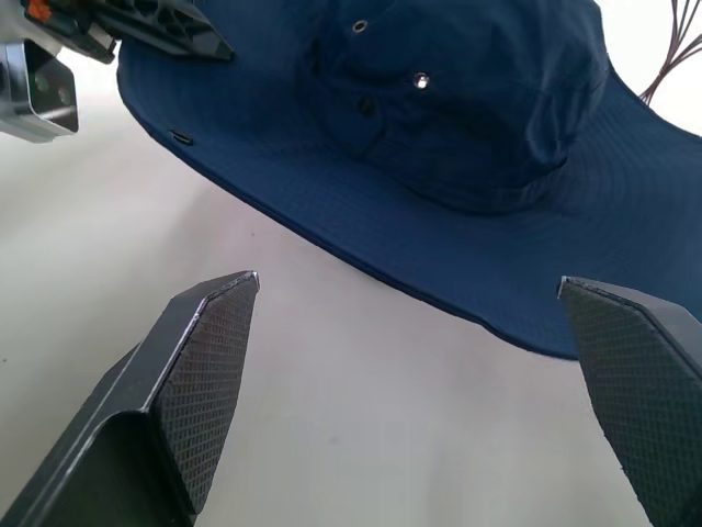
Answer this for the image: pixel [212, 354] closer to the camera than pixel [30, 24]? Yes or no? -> yes
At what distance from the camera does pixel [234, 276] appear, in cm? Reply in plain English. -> 9.6 centimetres from the camera.
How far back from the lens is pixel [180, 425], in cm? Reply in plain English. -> Maybe 6.4 centimetres.
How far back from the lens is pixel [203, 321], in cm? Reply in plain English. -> About 7.3 centimetres.
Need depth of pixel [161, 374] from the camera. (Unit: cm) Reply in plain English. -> Roughly 6.2 centimetres.
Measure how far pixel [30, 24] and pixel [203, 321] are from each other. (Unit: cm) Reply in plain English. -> About 19.5 centimetres, straight-line.
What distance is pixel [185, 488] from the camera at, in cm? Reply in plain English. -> 6.5 centimetres.
